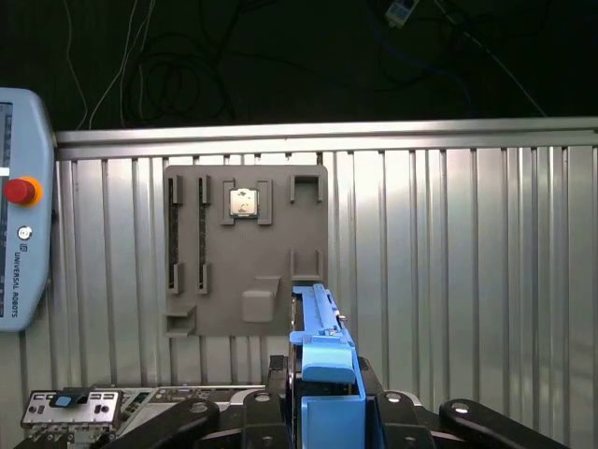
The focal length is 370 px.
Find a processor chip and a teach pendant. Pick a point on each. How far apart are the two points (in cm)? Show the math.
Processor chip: pixel (244, 202), depth: about 45.8 cm
Teach pendant: pixel (19, 253), depth: about 44.5 cm
Difference in the image plane: about 28.0 cm
Depth difference = 45.8 - 44.5 = 1.3 cm
Total distance = sqrt(difference in the image plane^2 + depth difference^2) = sqrt(28.0^2 + 1.3^2) = 28.0 cm
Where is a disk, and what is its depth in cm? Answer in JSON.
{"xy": [324, 349], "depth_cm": 12.8}
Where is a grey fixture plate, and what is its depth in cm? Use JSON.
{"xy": [245, 247], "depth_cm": 47.0}
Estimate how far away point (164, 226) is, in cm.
46.4
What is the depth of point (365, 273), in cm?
48.1
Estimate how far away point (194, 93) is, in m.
1.308
